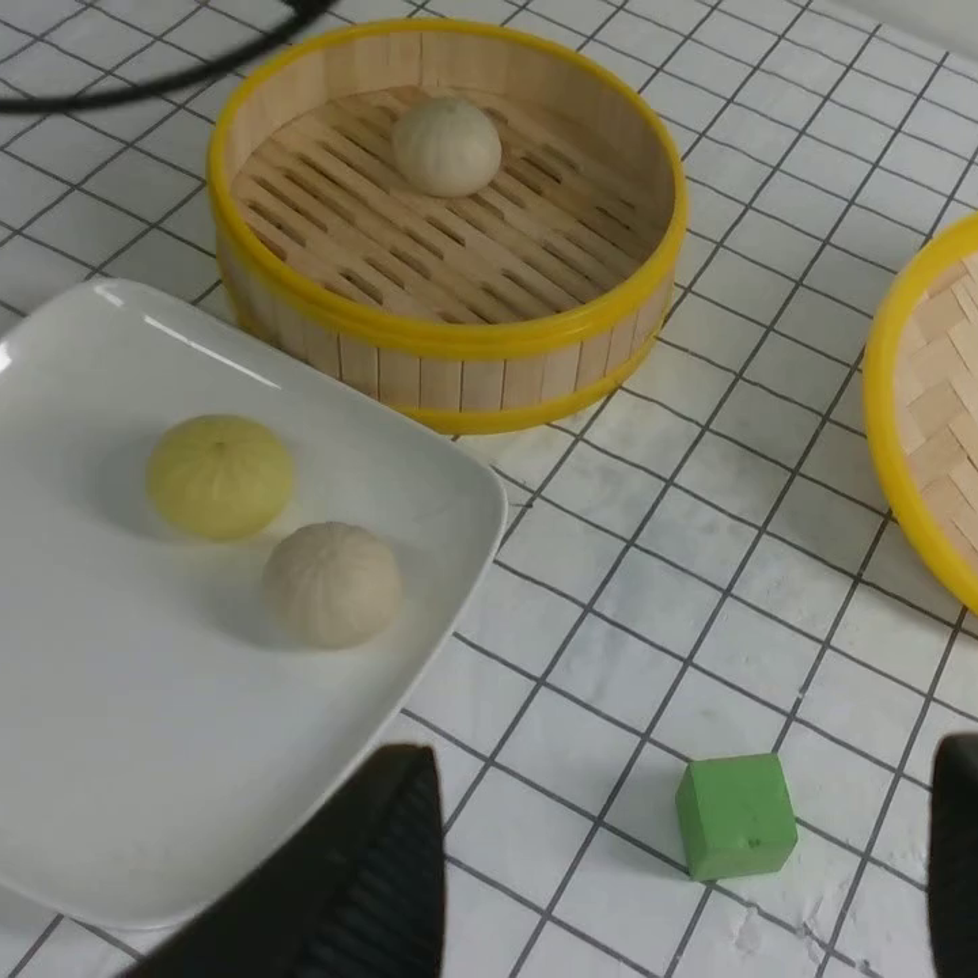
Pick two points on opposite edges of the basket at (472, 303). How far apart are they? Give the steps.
True size ≈ 22.9 cm
Opposite edges: (228, 102), (663, 319)
Apparent size = √((663 − 228)² + (319 − 102)²) = 486 px
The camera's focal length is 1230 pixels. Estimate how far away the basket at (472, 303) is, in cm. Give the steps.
Distance = focal length × true size / apparent size = 1230 × 22.9 / 486 = 58.0 cm
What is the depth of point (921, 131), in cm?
76.6
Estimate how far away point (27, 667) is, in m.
0.47
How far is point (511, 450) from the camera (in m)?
0.57
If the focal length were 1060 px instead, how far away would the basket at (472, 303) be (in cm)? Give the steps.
Distance = focal length × true size / apparent size = 1060 × 22.9 / 486 = 49.9 cm
